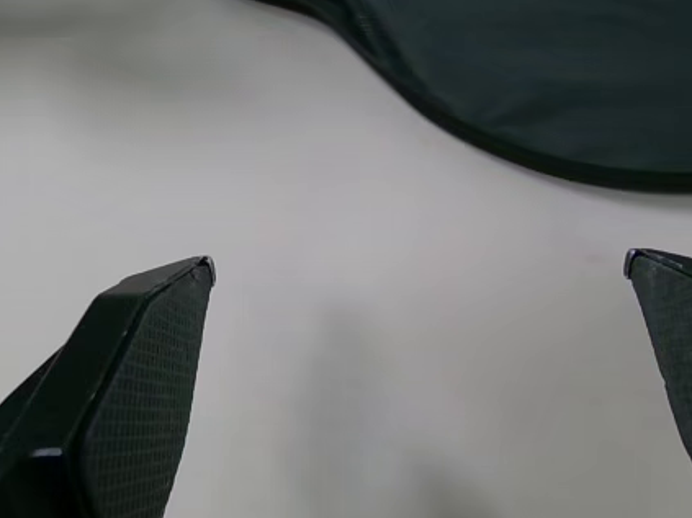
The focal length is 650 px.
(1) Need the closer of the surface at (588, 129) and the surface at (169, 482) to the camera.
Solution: the surface at (169, 482)
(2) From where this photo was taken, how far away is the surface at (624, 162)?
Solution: 19.2 cm
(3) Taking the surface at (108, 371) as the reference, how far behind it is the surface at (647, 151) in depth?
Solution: 12.8 cm
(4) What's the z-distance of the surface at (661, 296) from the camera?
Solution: 9.3 cm
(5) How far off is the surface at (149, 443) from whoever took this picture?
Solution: 7.6 cm
